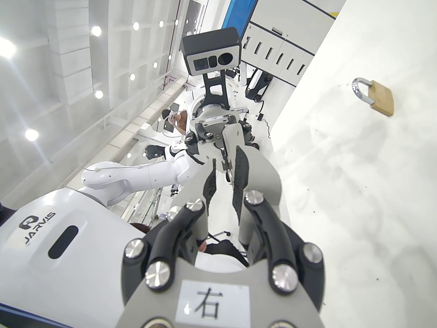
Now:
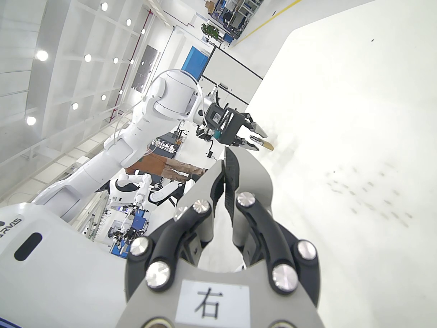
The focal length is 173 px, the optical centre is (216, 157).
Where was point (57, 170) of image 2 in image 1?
[126, 136]
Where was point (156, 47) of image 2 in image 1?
[200, 0]
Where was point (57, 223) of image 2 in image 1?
[96, 212]
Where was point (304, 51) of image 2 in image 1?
out of view
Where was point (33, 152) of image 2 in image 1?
[106, 121]
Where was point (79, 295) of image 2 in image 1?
[115, 291]
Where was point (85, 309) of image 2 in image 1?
[121, 306]
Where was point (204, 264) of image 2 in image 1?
hidden
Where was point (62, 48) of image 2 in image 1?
[111, 20]
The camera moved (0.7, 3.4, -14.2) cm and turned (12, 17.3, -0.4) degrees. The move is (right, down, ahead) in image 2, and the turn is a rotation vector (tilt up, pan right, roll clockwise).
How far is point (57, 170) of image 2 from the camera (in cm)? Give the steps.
Same point in image 1: (126, 136)
Lens distortion: too large to triangulate
Depth by eye ≈ 442.5 cm
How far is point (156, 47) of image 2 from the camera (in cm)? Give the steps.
Same point in image 1: (200, 0)
Lens distortion: too large to triangulate
Depth by eye ≈ 579.8 cm
